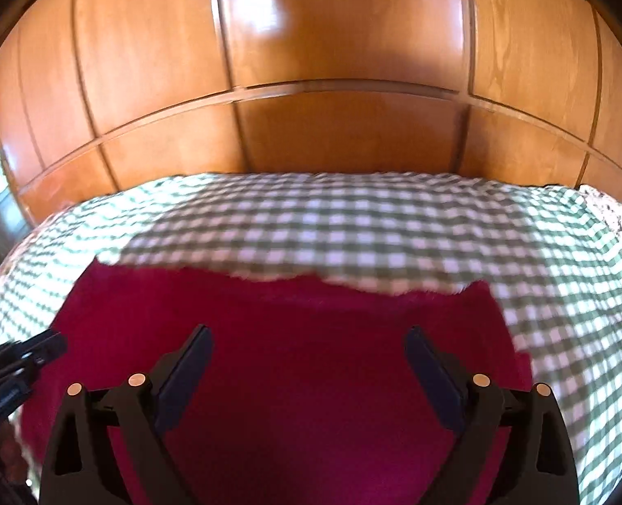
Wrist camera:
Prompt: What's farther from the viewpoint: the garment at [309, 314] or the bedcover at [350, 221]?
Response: The bedcover is deeper.

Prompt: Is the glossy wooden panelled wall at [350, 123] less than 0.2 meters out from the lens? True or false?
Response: False.

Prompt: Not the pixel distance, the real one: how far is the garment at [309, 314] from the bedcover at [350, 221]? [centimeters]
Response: approx 13.4 centimeters

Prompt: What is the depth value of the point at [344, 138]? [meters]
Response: Looks like 0.403 meters.

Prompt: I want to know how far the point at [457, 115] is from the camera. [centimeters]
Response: 34.0 centimeters, roughly.

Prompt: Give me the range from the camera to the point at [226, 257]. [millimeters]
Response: Close to 248 millimeters.

